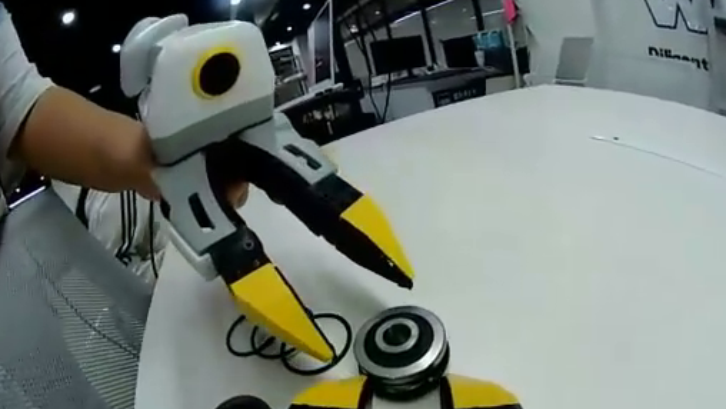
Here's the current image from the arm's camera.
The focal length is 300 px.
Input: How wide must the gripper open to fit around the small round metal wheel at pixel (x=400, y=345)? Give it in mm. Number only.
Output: 39
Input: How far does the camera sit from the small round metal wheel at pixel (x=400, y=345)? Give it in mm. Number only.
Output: 124
